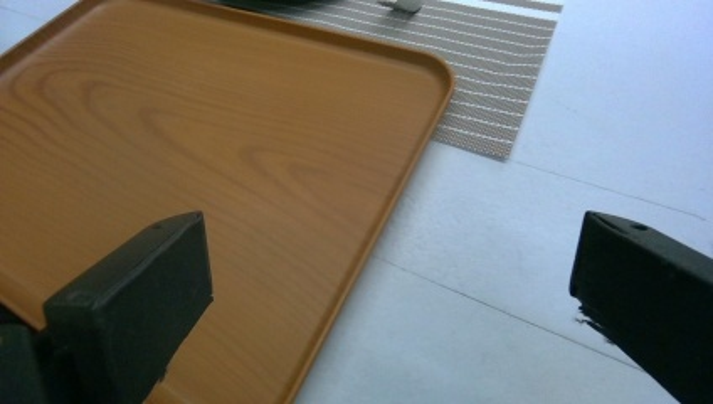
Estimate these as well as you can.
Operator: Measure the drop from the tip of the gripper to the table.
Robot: 89 mm.
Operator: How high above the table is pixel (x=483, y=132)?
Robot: 0 mm.
